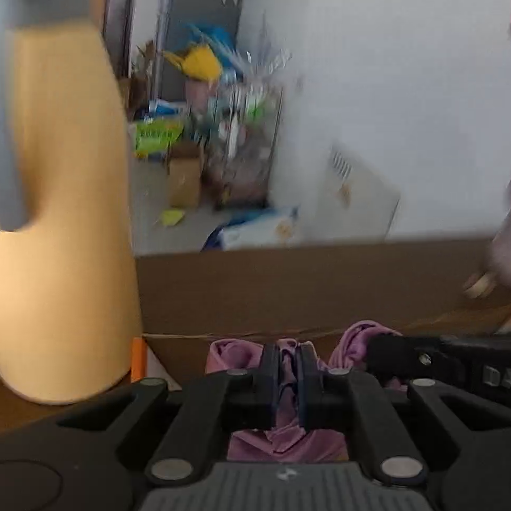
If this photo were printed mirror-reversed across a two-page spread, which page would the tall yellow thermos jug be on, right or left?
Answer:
right
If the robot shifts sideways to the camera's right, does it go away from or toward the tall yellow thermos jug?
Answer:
away from
